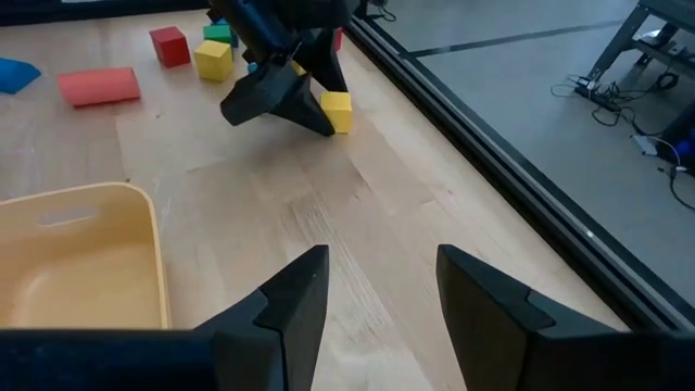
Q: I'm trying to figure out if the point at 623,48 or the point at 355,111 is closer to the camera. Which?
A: The point at 355,111
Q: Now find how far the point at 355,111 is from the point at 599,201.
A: 1.65m
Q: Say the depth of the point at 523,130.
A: 1.86m
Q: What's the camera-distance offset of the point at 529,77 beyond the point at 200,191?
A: 1.93m
